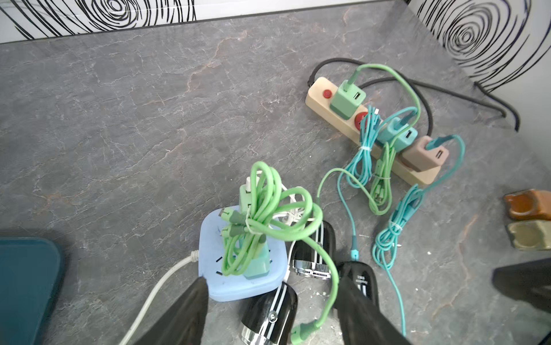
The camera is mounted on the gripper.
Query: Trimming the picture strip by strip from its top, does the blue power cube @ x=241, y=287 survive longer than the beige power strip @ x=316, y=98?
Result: Yes
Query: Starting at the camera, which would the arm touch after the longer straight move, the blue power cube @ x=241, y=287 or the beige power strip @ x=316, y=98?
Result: The beige power strip
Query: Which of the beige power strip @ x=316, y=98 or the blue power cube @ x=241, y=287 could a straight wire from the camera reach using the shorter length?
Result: The blue power cube
